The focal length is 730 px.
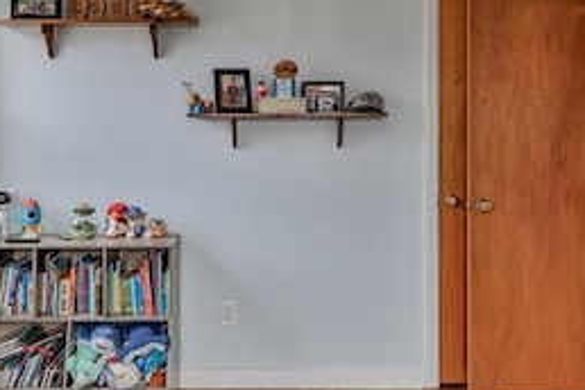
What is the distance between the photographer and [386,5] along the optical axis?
3.60m

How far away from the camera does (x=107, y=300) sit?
3.42 metres

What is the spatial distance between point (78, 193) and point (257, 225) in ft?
3.00

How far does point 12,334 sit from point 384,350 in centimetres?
184

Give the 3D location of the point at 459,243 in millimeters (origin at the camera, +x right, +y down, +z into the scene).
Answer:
(836, 238, 3696)

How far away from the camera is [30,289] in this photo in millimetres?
3389

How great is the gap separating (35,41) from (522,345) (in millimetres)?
2819

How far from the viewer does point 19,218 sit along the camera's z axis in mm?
3557

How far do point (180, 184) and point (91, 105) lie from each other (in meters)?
0.59

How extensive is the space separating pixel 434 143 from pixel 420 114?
0.53 ft

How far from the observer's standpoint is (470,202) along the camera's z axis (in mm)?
3530

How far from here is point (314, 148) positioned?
3.64 m

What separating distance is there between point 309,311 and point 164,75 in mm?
1391

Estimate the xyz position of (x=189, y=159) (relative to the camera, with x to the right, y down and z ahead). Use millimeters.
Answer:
(-520, -182, 3637)

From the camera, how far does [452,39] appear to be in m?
3.62

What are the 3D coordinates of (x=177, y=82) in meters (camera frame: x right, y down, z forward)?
(-0.57, -0.57, 3.60)

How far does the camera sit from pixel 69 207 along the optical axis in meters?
3.64

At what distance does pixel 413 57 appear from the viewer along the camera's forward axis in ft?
11.9
